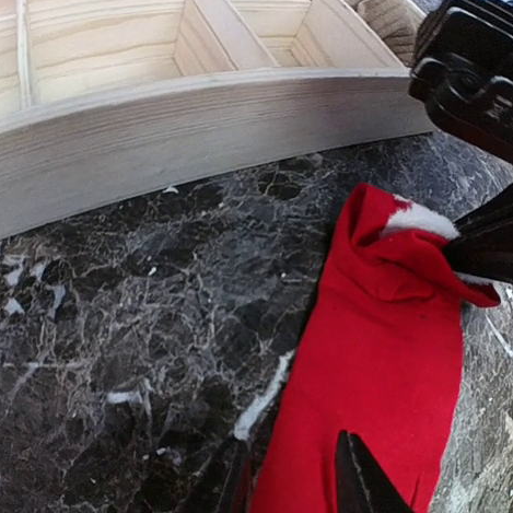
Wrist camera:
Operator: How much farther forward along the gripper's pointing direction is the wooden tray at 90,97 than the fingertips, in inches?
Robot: 1.3 in
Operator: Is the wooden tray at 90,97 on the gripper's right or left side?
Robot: Left
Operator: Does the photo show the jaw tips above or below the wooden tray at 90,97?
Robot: Below
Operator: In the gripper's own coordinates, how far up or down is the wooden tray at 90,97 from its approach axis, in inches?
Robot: Up: 3.4 in
